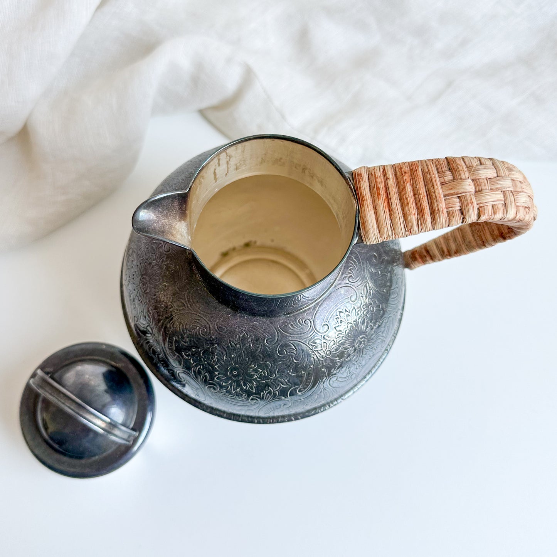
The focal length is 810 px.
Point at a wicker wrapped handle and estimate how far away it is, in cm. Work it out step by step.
Location: (444, 205)
Edge pixels: (359, 205), (534, 205)
Apparent size = 534 - 359 = 175 px
Actual size ~ 7.2 cm
Depth = focal length * actual size / apparent size = 810 * 7.2 / 175 = 33.3 cm
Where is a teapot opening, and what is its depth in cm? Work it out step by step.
Location: (270, 215)
Edge pixels: (187, 208), (354, 221)
Apparent size = sqrt((354 - 187)**2 + (221 - 208)**2) = 168 px
Actual size ~ 8.5 cm
Depth = focal length * actual size / apparent size = 810 * 8.5 / 168 = 41.0 cm
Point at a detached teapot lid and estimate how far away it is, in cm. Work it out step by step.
Location: (87, 409)
Edge pixels: (39, 459), (135, 359)
Apparent size = sqrt((135 - 39)**2 + (459 - 359)**2) = 139 px
Actual size ~ 7.3 cm
Depth = focal length * actual size / apparent size = 810 * 7.3 / 139 = 42.5 cm
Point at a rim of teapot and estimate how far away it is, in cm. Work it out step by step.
Location: (217, 282)
Edge pixels: (133, 214), (346, 257)
Apparent size = sqrt((346 - 133)**2 + (257 - 214)**2) = 217 px
Actual size ~ 9.0 cm
Depth = focal length * actual size / apparent size = 810 * 9.0 / 217 = 33.6 cm
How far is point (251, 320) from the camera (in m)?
0.353
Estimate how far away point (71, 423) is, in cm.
41.7
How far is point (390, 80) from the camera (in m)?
0.500
